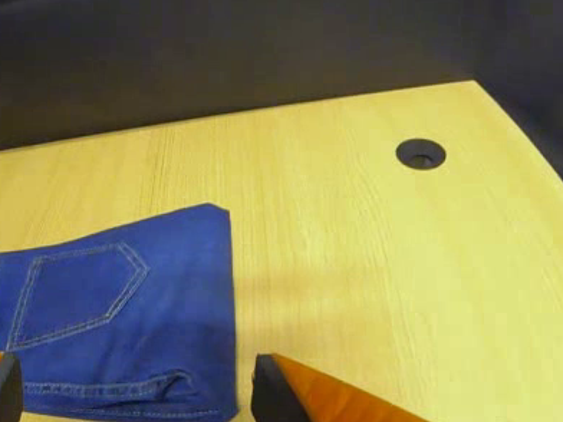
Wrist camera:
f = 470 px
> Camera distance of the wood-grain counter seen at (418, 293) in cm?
39.5 centimetres
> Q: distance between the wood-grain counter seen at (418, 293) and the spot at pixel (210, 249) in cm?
19.2 centimetres
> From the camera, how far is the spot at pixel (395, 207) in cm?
46.8 centimetres
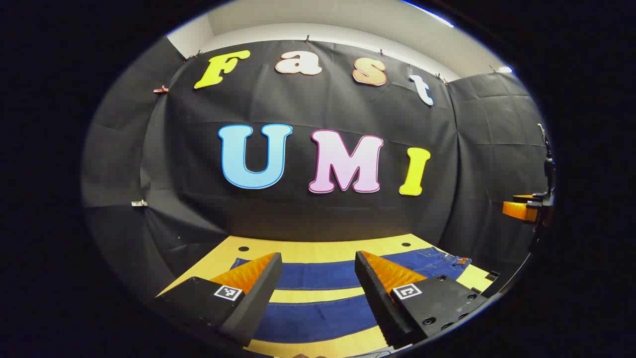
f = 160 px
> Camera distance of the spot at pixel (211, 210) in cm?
67.3 centimetres
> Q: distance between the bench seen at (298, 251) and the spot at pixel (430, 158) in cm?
95.3 centimetres
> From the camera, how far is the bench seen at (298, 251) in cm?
68.6 centimetres
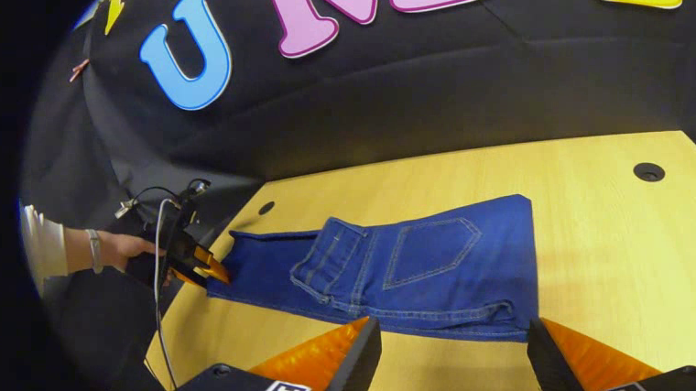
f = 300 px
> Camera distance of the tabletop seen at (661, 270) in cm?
18.3 centimetres
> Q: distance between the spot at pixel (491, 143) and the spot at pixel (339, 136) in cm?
32.9 centimetres
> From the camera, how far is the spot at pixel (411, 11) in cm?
38.3 centimetres
